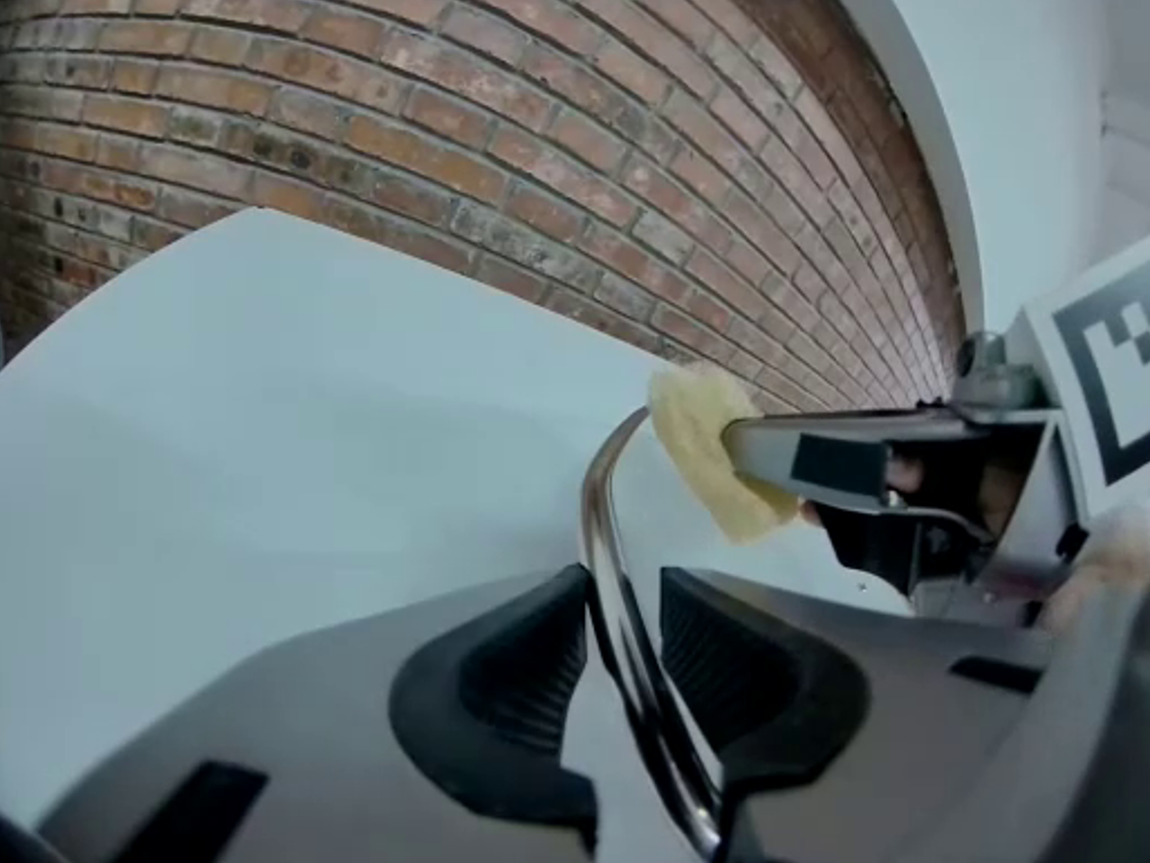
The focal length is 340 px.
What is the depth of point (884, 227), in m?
0.645
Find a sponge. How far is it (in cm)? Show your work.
Position in the image: (693, 402)
Endpoints: (678, 369), (767, 530)
Span in the image = √((767 - 678)² + (530 - 369)²) = 184 px
Physical span ≈ 9.6 cm
Distance from the camera = focal length · physical span / span in the image = 340 · 9.6 / 184 = 17.7 cm
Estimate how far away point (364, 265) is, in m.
0.275
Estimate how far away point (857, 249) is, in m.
0.668
